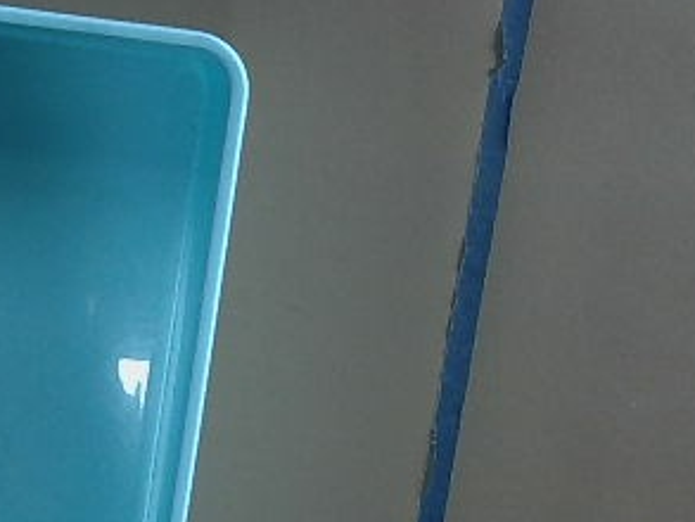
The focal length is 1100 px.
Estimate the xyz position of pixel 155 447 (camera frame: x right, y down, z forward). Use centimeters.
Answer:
(-7.2, 7.0, 40.7)

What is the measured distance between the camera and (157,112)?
0.381 m

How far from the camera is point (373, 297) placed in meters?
0.408

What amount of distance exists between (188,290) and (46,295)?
0.052 metres

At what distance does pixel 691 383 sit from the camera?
1.409 feet

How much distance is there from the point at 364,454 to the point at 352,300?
0.060 meters

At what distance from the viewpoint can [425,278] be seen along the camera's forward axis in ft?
1.342

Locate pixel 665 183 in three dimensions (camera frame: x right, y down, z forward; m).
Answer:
(0.115, -0.028, 0.412)

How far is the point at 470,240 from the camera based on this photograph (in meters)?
0.408

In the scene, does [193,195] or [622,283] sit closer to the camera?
[193,195]

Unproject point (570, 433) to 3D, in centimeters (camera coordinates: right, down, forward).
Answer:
(8.4, 6.5, 42.8)

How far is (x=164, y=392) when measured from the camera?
402mm

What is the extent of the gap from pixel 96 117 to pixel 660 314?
0.723ft

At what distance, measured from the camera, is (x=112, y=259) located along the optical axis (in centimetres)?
39.0

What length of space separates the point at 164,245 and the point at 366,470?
0.116 meters

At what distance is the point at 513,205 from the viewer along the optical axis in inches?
16.04

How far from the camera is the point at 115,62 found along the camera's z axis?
0.376 meters

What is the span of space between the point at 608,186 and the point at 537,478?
0.375 ft

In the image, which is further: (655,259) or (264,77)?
(655,259)

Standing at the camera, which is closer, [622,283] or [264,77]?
[264,77]

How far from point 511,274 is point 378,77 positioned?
0.289ft
